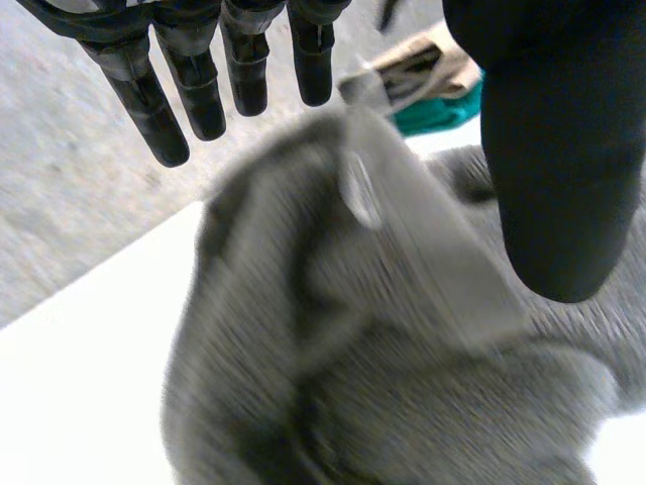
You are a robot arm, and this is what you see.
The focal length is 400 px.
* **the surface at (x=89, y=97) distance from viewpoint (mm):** 588
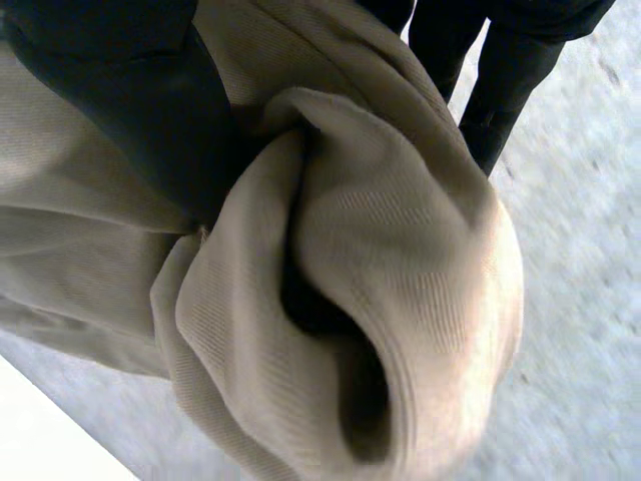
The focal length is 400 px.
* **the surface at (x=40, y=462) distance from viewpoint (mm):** 385
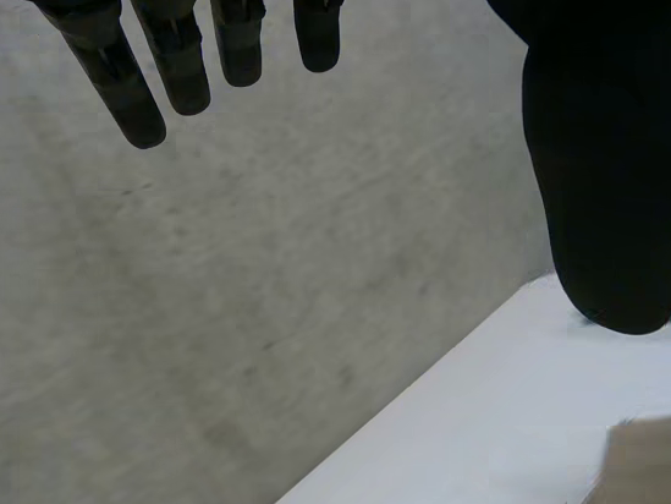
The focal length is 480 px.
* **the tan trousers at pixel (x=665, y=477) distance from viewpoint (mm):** 301
